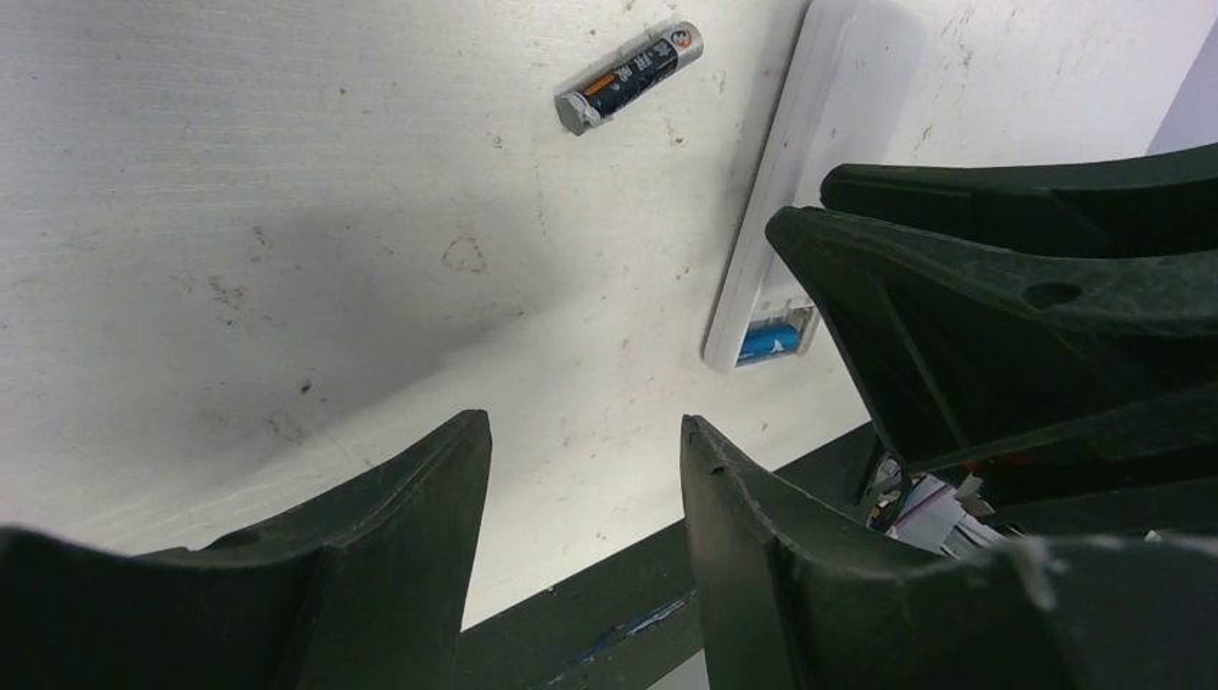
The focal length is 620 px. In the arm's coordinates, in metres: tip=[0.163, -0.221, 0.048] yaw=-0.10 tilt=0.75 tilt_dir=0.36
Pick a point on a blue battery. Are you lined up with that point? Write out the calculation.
Blue battery: pixel (772, 338)
Spot straight below the gripper: (496, 351)
Gap right in the image ≈ 0.113 m
Gap up in the image ≈ -0.034 m, ignoring height (the point only appears above the landing spot because of the viewpoint)
Image right, in the arm's axes = (cos(yaw), sin(yaw)) = (cos(-0.10), sin(-0.10)) = (0.995, -0.100)
Image up, in the arm's axes = (-sin(yaw), cos(yaw)) = (0.100, 0.995)
Move = gap right × image right + gap up × image up = 0.113 × (0.995, -0.100) + (-0.034) × (0.100, 0.995) = (0.109, -0.045) m
Goal = tip + move = (0.163, -0.221) + (0.109, -0.045) = (0.272, -0.266) m
Distance to move = √(0.109² + (-0.045)²) = 0.118 m
Lined up (within 0.02 m)? 0.118 ≥ 0.02, so no
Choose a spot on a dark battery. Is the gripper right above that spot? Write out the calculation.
Dark battery: pixel (589, 104)
Spot straight below the gripper: (496, 351)
Gap right in the image ≈ 0.029 m
Gap up in the image ≈ 0.064 m
Image right, in the arm's axes = (cos(yaw), sin(yaw)) = (cos(-0.10), sin(-0.10)) = (0.995, -0.100)
Image up, in the arm's axes = (-sin(yaw), cos(yaw)) = (0.100, 0.995)
Move = gap right × image right + gap up × image up = 0.029 × (0.995, -0.100) + 0.064 × (0.100, 0.995) = (0.035, 0.061) m
Goal = tip + move = (0.163, -0.221) + (0.035, 0.061) = (0.198, -0.160) m
Distance to move = √(0.035² + 0.061²) = 0.070 m
Lined up (within 0.02 m)? 0.070 ≥ 0.02, so no
